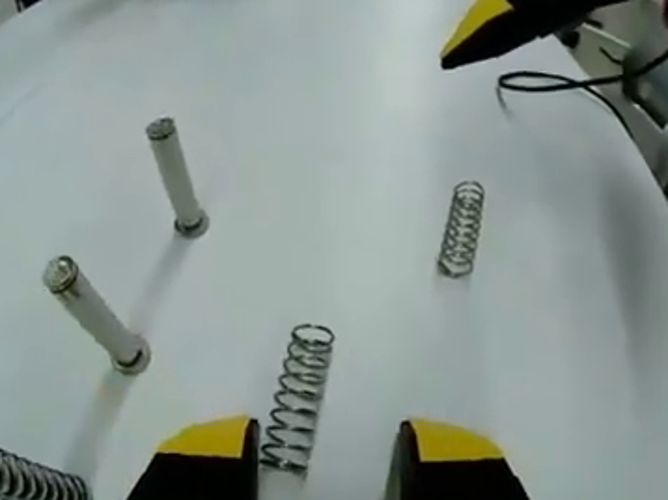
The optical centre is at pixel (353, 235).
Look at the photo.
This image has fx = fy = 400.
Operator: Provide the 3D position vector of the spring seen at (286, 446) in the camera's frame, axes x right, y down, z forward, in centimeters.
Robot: (-1.7, 6.8, 11.8)
